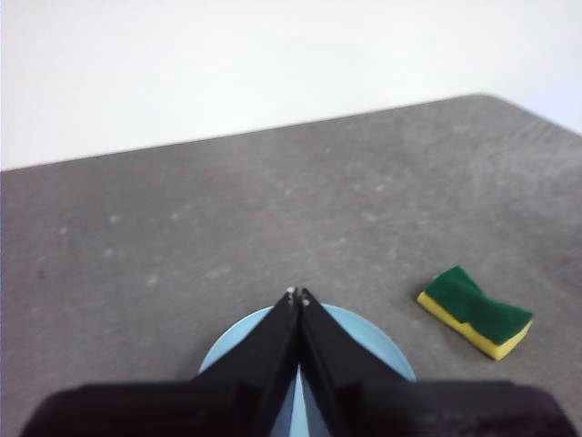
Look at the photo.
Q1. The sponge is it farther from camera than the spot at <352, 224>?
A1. No.

